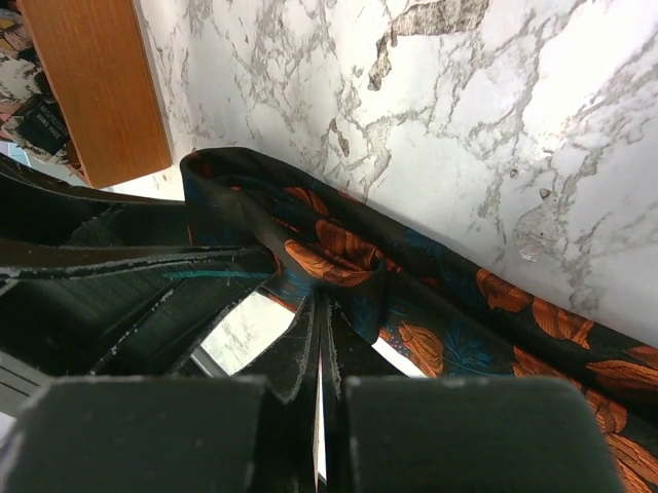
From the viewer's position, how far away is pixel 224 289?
153 millimetres

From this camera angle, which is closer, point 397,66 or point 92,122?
point 397,66

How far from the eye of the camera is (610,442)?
0.089 m

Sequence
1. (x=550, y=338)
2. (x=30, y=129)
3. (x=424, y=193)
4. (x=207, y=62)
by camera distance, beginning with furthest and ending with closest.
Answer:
(x=30, y=129) > (x=207, y=62) > (x=424, y=193) > (x=550, y=338)

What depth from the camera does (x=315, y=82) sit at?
13.3 centimetres

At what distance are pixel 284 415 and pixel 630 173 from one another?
0.272 ft

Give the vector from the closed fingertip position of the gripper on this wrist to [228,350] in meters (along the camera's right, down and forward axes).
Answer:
(-0.079, 0.064, 0.181)

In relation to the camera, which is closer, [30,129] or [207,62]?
[207,62]

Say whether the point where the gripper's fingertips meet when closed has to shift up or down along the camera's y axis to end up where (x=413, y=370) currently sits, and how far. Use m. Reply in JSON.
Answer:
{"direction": "down", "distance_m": 0.028}

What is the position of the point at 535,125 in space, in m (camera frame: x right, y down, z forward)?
(0.047, -0.027, 0.090)

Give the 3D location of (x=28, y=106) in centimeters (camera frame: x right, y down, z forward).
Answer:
(-14.6, -6.9, 19.4)

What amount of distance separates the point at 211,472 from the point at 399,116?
0.346 ft

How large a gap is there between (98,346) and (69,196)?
65 mm

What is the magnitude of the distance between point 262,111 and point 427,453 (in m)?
0.152

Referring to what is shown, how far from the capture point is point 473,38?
0.300ft

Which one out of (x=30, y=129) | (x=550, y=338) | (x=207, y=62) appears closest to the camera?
(x=550, y=338)

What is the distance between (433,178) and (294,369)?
67 mm

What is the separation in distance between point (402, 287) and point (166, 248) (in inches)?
3.30

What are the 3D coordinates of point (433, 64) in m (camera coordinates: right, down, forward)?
(0.027, -0.046, 0.101)

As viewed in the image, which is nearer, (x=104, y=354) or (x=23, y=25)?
(x=104, y=354)

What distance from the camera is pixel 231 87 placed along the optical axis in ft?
0.556

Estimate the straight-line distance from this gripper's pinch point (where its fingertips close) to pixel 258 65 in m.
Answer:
0.092

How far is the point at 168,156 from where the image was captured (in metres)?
0.245

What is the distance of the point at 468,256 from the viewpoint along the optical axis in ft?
0.387

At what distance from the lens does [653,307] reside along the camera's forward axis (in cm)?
8.8

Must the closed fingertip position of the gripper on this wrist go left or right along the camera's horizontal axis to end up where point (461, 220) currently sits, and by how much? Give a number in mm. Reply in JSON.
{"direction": "right", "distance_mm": 40}

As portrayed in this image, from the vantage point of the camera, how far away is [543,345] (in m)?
0.100
